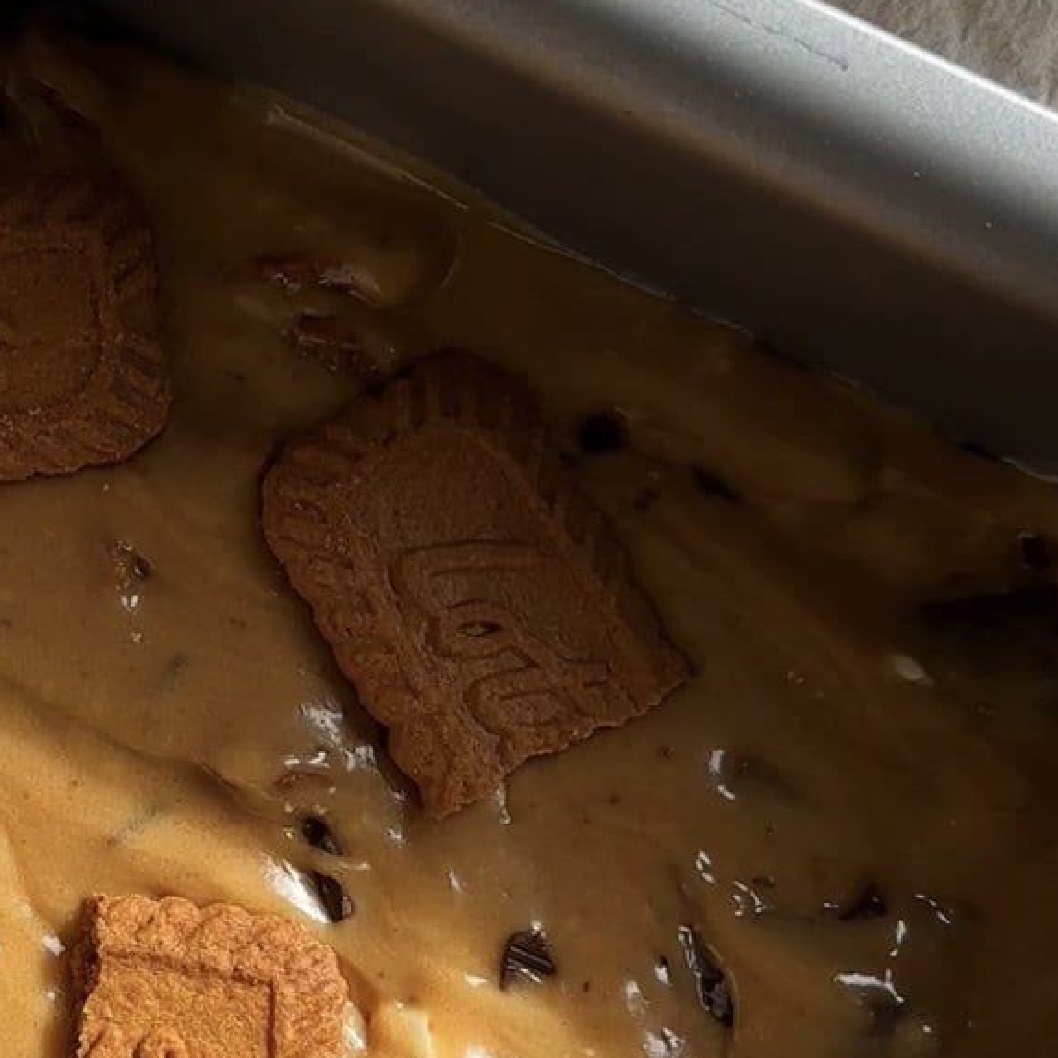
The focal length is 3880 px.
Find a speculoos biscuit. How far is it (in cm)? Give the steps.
Location: (464, 578)
Edges: (355, 405), (567, 746)
Span in the image = √((567 − 355)² + (746 − 405)²) = 402 px
Actual span ≈ 4.2 cm
Distance = focal length × actual span / span in the image = 3880 × 4.2 / 402 = 40.5 cm
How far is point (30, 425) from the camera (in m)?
0.405
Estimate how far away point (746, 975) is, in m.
0.408
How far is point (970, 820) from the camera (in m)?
0.411
